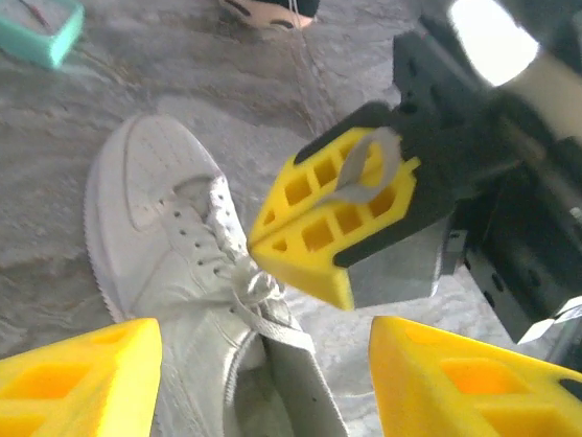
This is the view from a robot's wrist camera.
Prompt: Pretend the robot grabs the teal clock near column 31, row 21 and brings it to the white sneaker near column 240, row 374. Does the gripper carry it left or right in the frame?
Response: right

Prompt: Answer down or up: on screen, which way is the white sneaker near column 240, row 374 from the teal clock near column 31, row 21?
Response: down

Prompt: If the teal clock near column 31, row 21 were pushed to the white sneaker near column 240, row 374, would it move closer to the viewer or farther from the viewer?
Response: closer

